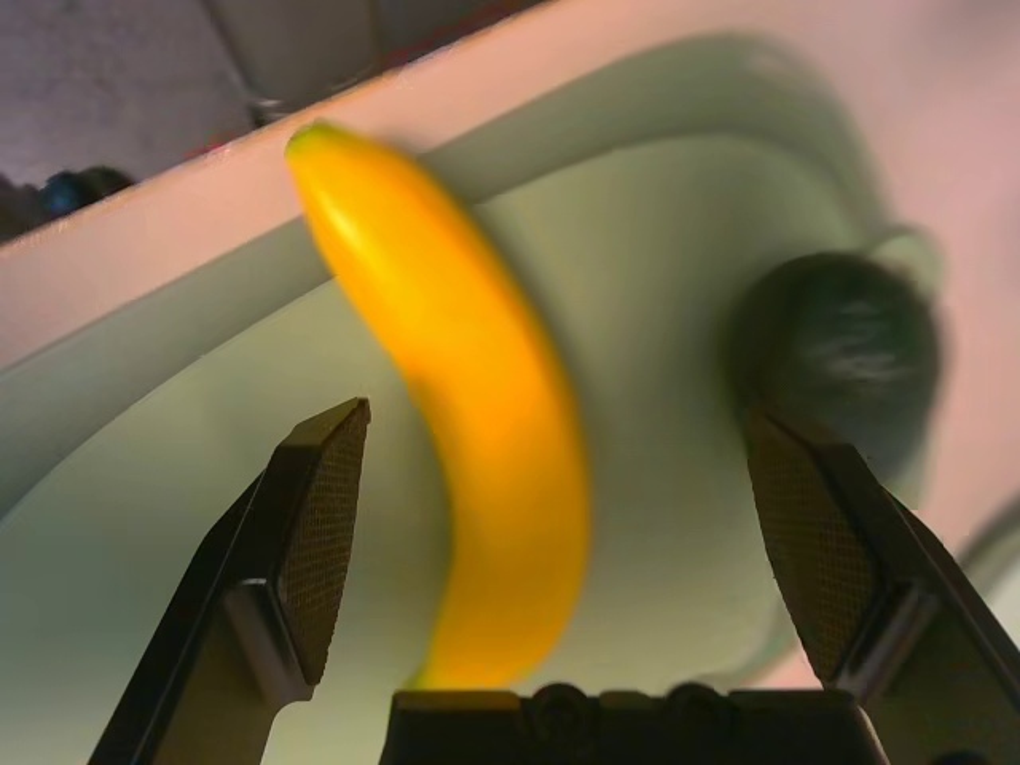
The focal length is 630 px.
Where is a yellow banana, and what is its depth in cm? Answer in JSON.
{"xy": [480, 462], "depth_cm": 16.4}
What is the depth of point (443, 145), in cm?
16.2
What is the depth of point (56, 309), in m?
0.142
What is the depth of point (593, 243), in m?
0.178
